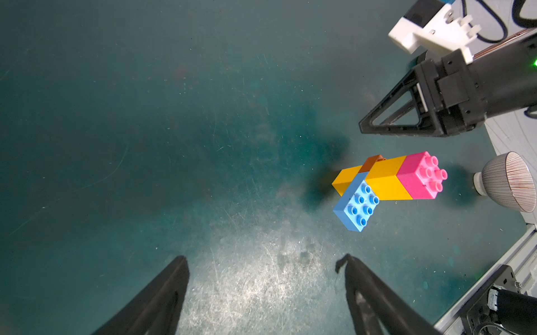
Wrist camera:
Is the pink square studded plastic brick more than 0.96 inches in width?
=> yes
